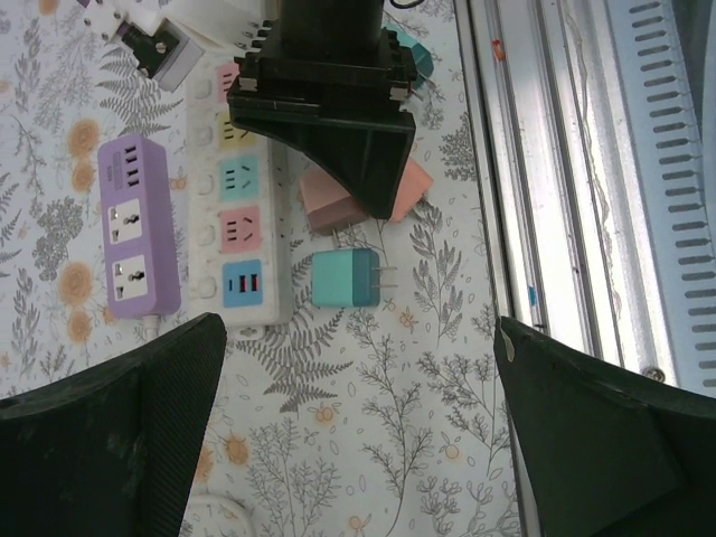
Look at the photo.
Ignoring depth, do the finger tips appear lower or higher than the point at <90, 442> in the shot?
Higher
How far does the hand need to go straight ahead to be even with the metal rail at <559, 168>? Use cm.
About 17.1 centimeters
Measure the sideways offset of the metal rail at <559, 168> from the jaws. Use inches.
5.6 inches right
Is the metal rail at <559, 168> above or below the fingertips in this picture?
Above
